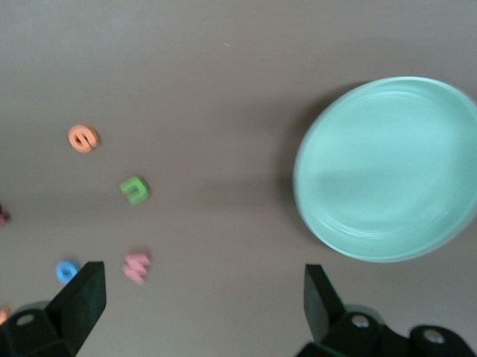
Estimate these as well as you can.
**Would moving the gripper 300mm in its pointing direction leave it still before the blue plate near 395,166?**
No.

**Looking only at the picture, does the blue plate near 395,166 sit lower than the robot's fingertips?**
No.

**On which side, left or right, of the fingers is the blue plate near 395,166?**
right

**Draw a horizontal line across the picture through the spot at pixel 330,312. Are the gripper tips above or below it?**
Above.

